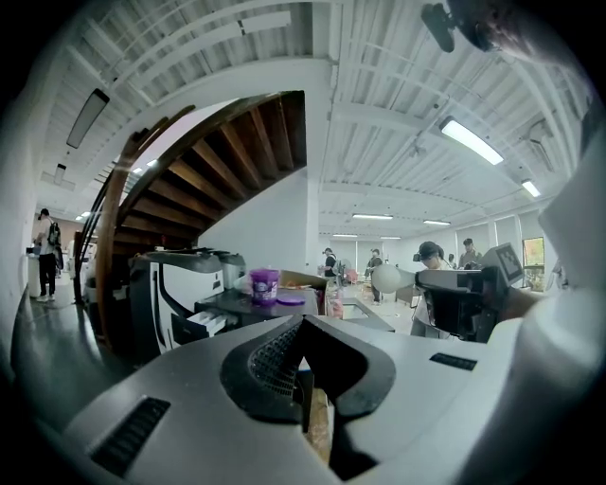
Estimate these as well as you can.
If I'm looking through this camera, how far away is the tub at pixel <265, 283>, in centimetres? 69.7 centimetres
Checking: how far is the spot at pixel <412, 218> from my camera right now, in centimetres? 380.4 centimetres
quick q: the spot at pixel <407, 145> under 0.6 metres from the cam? No
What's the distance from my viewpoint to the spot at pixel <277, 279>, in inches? 29.5 inches
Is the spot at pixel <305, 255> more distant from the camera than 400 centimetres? No
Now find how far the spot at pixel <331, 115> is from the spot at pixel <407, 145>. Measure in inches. 49.8 inches
